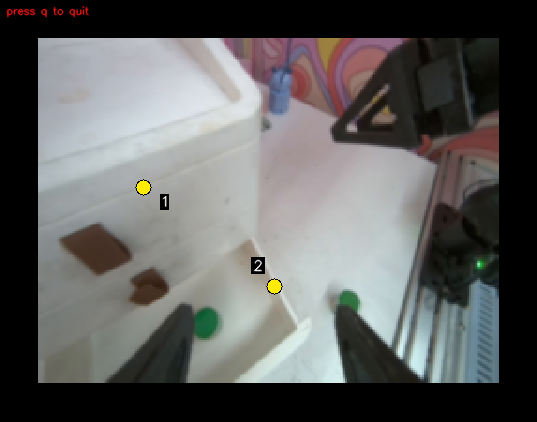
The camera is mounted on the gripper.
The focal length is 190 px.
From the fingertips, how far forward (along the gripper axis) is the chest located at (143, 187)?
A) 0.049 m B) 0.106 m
A)
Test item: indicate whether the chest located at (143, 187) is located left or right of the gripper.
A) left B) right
A)
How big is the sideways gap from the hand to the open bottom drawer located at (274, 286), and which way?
right by 0.006 m
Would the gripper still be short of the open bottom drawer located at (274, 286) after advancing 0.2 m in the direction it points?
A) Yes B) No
B)
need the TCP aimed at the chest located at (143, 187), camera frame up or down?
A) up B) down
A)
